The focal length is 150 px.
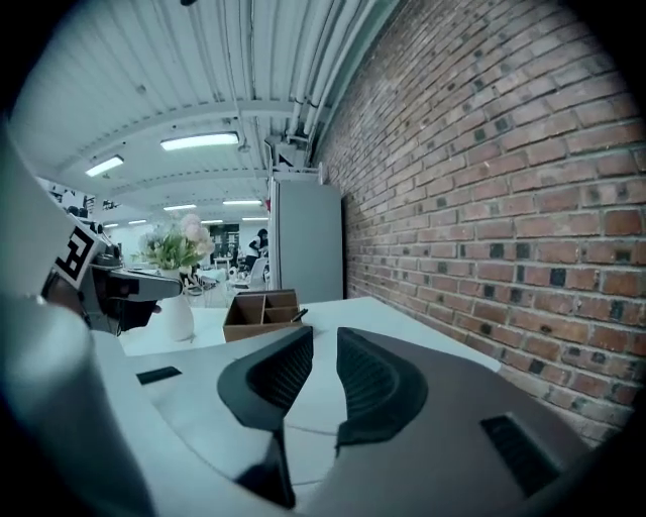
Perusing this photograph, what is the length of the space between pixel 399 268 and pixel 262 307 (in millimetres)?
626

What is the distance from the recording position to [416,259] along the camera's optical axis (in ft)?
1.973

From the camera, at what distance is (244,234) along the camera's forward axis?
4176 mm

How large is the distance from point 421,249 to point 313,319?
50.8 centimetres

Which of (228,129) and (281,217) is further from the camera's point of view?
(228,129)

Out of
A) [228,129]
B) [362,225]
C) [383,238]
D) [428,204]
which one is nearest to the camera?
[428,204]

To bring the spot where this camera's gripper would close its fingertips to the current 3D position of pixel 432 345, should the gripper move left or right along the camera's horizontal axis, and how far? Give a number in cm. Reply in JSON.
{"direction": "right", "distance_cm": 27.8}

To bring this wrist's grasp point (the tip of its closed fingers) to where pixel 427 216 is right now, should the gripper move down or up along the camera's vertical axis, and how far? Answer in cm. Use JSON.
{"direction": "up", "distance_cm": 20.4}

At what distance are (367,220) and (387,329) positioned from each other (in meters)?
0.709

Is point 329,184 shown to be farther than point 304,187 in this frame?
Yes

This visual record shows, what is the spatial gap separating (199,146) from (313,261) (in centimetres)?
331.7

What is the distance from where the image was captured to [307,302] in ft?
3.770

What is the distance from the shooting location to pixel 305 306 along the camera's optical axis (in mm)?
642

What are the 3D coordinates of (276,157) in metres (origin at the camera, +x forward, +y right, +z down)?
(2.309, -0.817, -1.676)

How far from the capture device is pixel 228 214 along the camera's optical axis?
13.283ft

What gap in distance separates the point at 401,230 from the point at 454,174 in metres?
0.340

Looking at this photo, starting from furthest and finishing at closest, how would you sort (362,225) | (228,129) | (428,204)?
(228,129), (362,225), (428,204)

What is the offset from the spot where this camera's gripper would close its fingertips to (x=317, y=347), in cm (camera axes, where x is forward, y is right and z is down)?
(24.4, -0.9, 18.2)

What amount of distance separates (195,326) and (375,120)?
135.8 cm

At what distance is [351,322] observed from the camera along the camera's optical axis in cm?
48.1

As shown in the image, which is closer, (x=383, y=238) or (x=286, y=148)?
(x=383, y=238)

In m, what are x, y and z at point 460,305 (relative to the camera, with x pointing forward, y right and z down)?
(0.401, 0.462, 0.171)

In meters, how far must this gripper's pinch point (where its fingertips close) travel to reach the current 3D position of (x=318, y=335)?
0.352

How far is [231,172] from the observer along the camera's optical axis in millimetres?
3184

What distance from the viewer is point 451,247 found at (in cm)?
43.9

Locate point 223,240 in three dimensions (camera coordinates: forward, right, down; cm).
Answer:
(401.6, -293.1, -40.6)

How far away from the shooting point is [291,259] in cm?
111.0
